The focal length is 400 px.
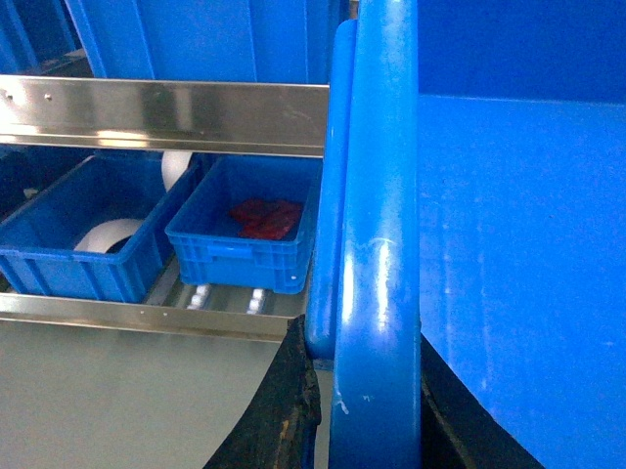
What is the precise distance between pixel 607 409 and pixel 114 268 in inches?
34.08

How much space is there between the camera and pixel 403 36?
9.9 centimetres

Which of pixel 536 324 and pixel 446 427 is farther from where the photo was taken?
pixel 536 324

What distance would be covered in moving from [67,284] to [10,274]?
0.414 feet

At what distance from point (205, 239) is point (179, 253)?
82mm

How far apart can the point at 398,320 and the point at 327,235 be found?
1.08 inches

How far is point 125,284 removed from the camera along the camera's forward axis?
869mm

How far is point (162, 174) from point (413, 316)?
1133 mm

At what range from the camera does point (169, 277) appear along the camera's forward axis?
94.5 centimetres

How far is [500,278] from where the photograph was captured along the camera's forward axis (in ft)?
0.769

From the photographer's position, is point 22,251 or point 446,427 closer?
point 446,427

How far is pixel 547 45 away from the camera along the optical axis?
0.833ft

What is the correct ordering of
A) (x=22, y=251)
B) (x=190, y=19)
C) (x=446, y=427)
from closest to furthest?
(x=446, y=427) < (x=190, y=19) < (x=22, y=251)

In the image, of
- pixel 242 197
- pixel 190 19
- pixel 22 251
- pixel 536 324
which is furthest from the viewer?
pixel 242 197

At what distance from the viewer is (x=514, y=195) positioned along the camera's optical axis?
25.4cm

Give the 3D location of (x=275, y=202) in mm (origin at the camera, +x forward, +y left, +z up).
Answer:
(1112, 132, 115)

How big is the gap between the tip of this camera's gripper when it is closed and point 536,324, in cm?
17.2

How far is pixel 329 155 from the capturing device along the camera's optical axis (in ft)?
0.316

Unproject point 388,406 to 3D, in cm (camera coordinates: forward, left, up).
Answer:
(6.4, -1.1, -2.7)

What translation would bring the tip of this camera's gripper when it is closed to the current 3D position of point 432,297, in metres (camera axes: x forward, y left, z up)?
(0.129, -0.055, -0.009)

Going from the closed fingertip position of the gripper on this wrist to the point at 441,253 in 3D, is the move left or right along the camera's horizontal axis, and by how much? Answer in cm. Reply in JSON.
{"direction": "right", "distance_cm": 6.4}

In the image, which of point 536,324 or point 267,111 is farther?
point 267,111

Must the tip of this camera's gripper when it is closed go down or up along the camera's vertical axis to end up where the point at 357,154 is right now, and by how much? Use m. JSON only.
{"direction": "up", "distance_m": 0.042}

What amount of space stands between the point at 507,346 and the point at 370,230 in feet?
0.596

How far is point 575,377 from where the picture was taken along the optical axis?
216 mm

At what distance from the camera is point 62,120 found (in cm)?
54.0

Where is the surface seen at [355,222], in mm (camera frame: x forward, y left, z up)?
(79, -7, 4)
